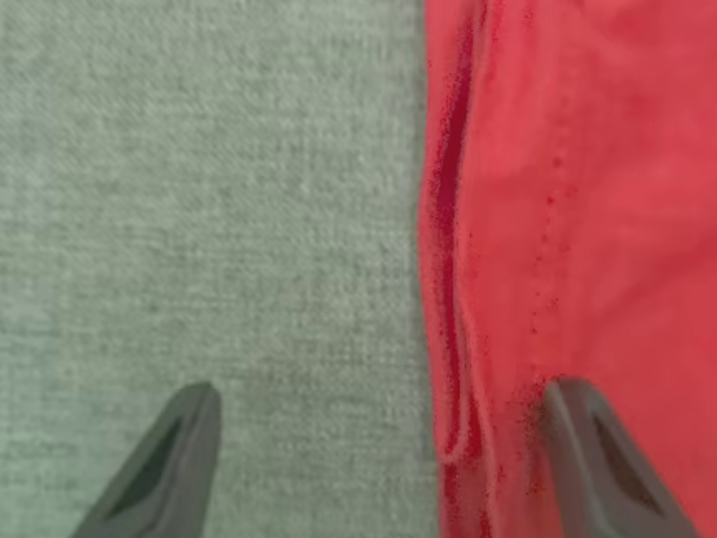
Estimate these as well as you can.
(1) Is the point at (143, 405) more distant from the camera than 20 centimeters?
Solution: No.
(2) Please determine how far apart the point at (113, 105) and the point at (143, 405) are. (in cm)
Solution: 4.3 centimeters.
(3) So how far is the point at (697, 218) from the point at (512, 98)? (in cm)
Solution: 3.2 centimeters.
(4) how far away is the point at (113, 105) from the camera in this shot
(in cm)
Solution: 11.9 centimeters.
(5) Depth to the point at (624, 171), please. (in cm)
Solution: 11.8 centimeters.
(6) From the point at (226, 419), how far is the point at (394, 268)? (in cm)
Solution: 3.2 centimeters.
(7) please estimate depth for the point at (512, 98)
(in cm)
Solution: 11.5 centimeters.
